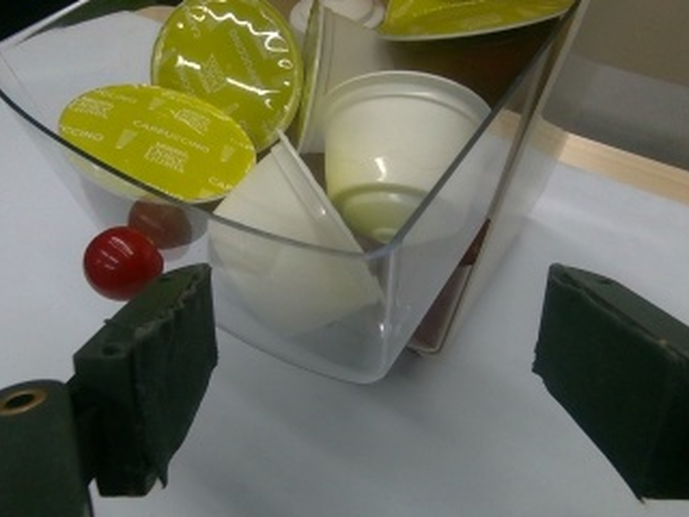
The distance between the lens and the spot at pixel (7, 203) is 12 in.
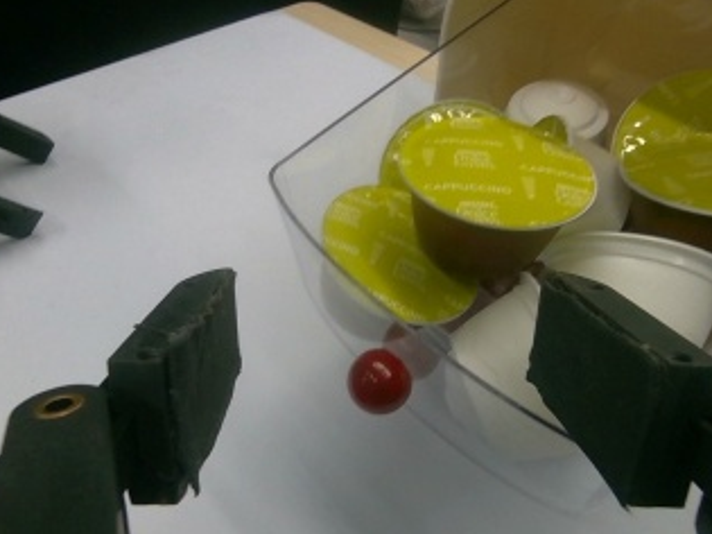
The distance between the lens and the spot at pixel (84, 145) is 15 in.
